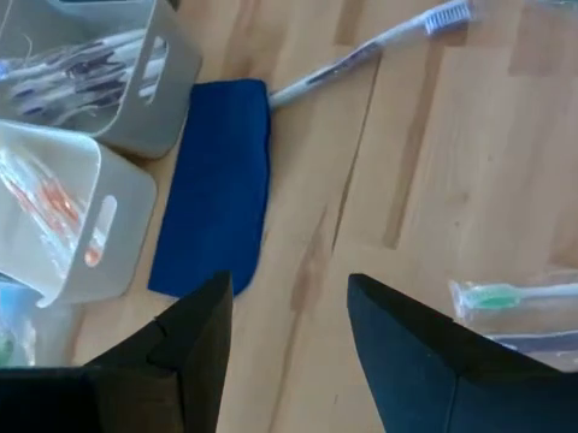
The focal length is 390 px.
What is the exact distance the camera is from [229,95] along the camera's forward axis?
350 millimetres

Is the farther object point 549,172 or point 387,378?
point 549,172

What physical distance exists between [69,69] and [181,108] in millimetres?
116

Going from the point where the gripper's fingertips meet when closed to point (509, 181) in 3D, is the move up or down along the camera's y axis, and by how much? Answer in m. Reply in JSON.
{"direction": "up", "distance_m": 0.043}

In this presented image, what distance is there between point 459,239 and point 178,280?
0.722ft

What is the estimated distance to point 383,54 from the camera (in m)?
0.32

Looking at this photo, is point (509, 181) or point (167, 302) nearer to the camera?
point (509, 181)

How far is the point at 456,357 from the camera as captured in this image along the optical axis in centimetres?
6.4

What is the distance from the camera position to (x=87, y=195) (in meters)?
0.37

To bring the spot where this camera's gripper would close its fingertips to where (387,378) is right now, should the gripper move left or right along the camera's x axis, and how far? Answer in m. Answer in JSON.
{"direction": "right", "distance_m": 0.020}

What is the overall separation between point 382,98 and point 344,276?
0.14 meters

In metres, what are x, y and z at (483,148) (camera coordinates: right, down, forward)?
(0.132, -0.046, 0.277)

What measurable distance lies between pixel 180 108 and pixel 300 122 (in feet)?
0.38

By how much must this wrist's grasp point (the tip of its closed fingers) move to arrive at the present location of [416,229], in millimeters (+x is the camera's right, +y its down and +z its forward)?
(87, -11, 170)

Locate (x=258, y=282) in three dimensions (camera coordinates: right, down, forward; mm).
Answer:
(-25, 52, 309)

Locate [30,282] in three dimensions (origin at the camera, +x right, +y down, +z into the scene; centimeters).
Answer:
(-22.5, 5.7, 31.9)

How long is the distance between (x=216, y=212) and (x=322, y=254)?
99 millimetres

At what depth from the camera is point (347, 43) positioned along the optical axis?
0.33m

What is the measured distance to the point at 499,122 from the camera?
0.28 m

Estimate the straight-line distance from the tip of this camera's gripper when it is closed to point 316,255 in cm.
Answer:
19.0

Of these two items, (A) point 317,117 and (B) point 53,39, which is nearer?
(A) point 317,117

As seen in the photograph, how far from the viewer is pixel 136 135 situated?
0.31 m

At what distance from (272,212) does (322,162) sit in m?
0.06

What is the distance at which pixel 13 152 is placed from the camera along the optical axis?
34.2cm

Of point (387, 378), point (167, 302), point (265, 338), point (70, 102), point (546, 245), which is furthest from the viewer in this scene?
point (70, 102)

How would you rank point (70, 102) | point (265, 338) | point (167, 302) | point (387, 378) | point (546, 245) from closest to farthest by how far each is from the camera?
point (387, 378) < point (546, 245) < point (265, 338) < point (167, 302) < point (70, 102)

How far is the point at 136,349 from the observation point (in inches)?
2.43
